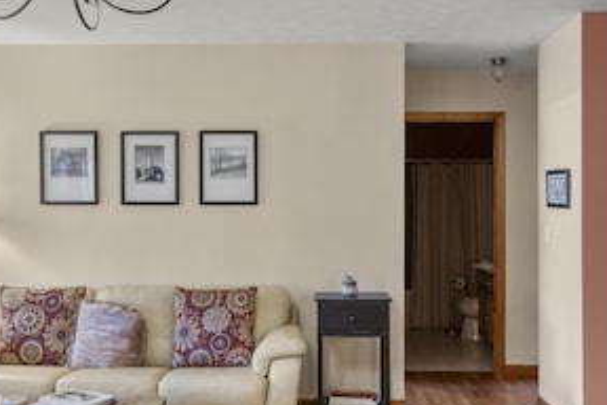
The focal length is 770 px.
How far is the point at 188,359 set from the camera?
4.49 metres

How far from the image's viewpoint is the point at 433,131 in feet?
27.2

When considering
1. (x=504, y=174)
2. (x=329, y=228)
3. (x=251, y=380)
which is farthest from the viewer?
(x=504, y=174)

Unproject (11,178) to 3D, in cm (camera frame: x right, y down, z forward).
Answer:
(-194, -16, 517)

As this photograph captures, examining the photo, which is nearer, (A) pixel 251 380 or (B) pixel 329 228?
(A) pixel 251 380

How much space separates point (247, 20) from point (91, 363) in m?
2.15

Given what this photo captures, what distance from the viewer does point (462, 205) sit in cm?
923

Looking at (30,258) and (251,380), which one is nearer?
(251,380)

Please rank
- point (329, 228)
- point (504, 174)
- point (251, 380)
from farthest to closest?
point (504, 174), point (329, 228), point (251, 380)

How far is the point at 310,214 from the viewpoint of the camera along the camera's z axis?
5.08 metres

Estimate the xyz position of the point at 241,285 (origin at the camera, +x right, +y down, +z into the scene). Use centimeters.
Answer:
(-41, 55, 505)

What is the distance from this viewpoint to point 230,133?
510 cm

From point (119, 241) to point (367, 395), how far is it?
191cm

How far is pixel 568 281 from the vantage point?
4.61 m

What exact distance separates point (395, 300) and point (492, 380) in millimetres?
1617

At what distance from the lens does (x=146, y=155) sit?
513 cm

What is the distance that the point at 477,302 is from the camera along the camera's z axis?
27.0 ft

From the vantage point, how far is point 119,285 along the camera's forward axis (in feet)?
16.3

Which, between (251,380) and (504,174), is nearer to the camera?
(251,380)

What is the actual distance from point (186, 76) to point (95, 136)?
0.71 meters

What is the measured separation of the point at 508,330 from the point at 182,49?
3343 mm

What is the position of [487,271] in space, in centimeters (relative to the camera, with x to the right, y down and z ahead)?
(183, 68, 762)

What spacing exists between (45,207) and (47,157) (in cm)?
33
